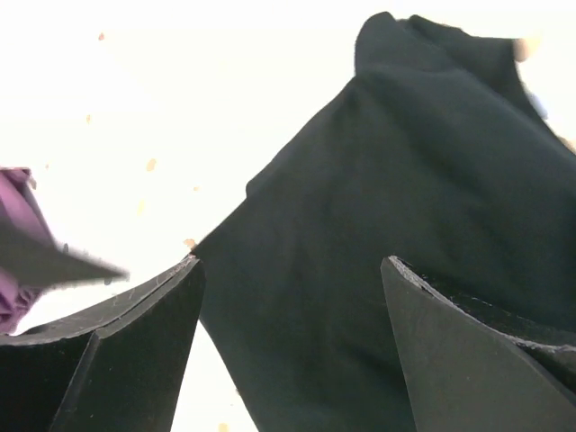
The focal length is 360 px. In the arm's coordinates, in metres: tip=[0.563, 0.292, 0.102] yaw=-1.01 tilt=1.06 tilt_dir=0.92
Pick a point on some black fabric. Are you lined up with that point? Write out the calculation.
Black fabric: pixel (387, 197)
Going straight down, the gripper lands at: (347, 260)
Error right in the image ≈ 0.023 m
Error up in the image ≈ 0.034 m
Image right, in the arm's axes = (cos(yaw), sin(yaw)) = (cos(-1.01), sin(-1.01)) = (0.532, -0.847)
Image up, in the arm's axes = (-sin(yaw), cos(yaw)) = (0.847, 0.532)
Move = error right * image right + error up * image up = 0.023 * (0.532, -0.847) + 0.034 * (0.847, 0.532) = (0.041, -0.001) m
Target = tip + move = (0.563, 0.292) + (0.041, -0.001) = (0.604, 0.291) m
Distance to move = sqrt(0.041^2 + (-0.001)^2) = 0.041 m
Lined up (within 0.02 m)? 0.041 >= 0.02, so no
